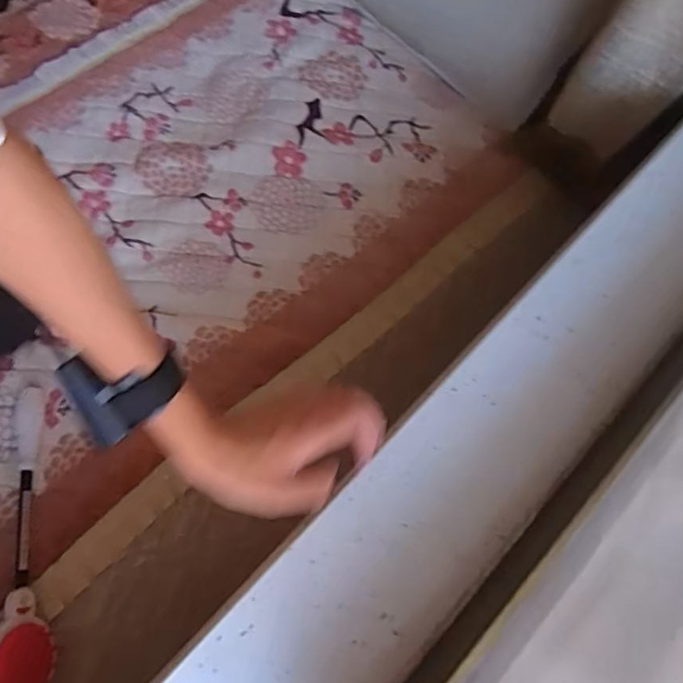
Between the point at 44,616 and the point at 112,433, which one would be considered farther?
the point at 44,616

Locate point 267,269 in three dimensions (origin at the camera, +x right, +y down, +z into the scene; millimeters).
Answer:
(-112, -111, 831)

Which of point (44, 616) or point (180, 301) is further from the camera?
point (180, 301)

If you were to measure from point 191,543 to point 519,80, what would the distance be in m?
0.85

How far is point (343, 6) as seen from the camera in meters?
0.97

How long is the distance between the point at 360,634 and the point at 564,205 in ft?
2.20

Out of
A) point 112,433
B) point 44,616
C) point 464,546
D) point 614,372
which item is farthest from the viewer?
point 44,616

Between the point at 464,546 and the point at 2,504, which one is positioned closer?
the point at 464,546

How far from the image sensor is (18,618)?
0.65 m

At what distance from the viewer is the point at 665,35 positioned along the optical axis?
0.62 meters

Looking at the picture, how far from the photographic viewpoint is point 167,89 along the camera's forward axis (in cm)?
88.0

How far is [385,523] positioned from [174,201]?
1.903 ft

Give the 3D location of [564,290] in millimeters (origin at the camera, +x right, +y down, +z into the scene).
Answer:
(212, -52, 558)

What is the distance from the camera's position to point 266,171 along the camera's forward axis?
86.7cm

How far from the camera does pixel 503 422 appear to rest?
0.52 m

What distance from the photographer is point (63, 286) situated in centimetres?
32.7

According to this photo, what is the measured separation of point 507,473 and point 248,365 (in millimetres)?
404

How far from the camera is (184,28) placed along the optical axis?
2.995 feet

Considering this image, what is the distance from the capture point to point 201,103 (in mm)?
885

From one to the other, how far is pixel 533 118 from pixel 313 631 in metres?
0.82

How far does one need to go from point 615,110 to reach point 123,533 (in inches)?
33.10

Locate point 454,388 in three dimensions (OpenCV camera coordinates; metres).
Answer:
(0.099, 0.039, 0.521)

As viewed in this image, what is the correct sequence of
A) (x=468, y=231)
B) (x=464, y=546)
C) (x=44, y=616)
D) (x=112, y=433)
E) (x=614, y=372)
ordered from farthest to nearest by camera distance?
(x=468, y=231) → (x=44, y=616) → (x=614, y=372) → (x=464, y=546) → (x=112, y=433)
